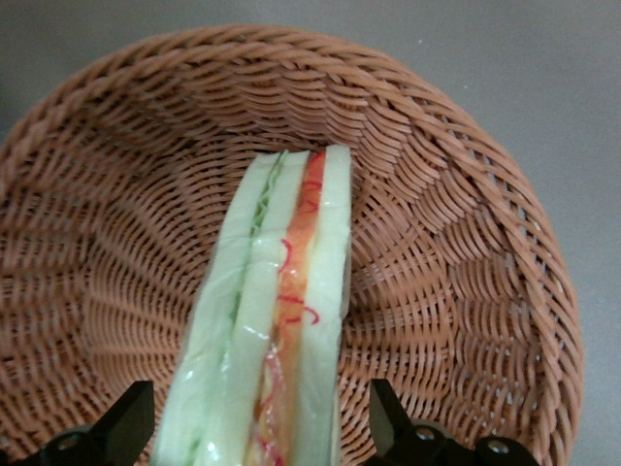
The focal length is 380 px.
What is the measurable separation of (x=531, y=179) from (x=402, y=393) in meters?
0.130

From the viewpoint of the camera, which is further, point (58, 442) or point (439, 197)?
point (439, 197)

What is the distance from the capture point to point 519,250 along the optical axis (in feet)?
0.470

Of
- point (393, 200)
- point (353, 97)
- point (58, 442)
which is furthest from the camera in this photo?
point (393, 200)

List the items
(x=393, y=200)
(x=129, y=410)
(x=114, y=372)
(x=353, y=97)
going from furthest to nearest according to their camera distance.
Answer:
(x=114, y=372), (x=393, y=200), (x=353, y=97), (x=129, y=410)

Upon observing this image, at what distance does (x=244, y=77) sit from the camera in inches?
6.38

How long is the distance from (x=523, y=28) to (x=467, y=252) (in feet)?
0.387

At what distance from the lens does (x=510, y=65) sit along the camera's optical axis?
7.45 inches

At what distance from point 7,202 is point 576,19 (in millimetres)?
290

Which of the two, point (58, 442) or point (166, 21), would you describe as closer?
point (58, 442)

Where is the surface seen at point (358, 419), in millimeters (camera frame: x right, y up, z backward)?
(24, -98, -202)

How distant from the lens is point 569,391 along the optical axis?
0.146 metres

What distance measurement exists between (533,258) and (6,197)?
9.19 inches

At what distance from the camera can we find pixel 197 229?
20.4 cm

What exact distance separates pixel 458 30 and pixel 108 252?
0.736 feet

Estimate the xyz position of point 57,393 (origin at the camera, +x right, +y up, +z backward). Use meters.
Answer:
(-0.147, -0.090, -0.215)

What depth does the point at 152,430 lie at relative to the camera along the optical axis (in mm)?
144

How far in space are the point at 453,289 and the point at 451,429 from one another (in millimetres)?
70

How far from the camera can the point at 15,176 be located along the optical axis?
17.2cm

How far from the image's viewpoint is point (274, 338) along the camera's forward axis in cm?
11.1

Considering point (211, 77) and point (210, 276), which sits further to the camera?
point (211, 77)

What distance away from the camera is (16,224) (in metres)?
0.185

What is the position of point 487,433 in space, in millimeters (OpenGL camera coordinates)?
(80, -89, -171)
